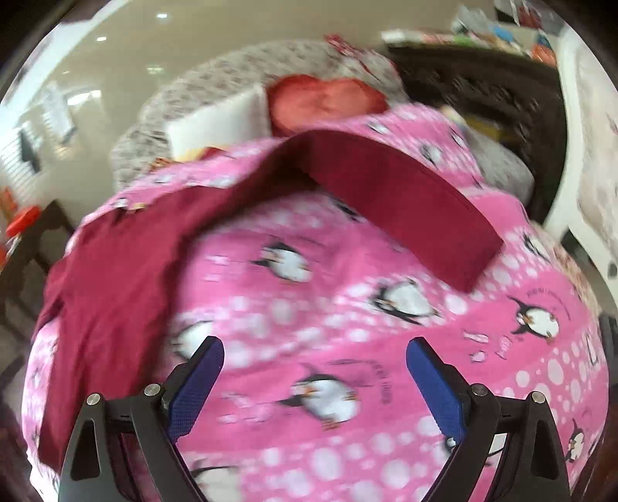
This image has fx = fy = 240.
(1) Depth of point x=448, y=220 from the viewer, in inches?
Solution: approximately 6.8 inches
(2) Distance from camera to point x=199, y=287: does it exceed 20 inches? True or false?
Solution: false
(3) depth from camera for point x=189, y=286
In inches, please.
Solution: approximately 8.7 inches
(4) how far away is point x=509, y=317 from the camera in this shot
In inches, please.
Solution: approximately 5.9 inches
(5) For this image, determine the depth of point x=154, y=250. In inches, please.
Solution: approximately 10.4 inches
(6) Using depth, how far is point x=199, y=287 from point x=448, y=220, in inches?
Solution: approximately 9.3 inches
